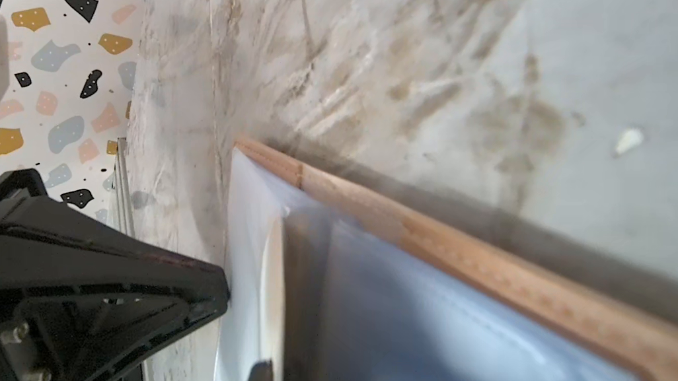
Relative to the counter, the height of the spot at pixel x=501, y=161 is 0.0 cm.
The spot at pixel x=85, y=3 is 6.2 cm above the counter.
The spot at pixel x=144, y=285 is 4.1 cm above the counter.
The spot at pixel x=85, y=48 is 5.7 cm above the counter.
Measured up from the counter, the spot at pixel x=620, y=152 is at 0.0 cm.
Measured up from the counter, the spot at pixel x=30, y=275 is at 7.5 cm.
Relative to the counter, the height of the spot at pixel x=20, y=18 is 13.2 cm.
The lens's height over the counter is 6.9 cm.
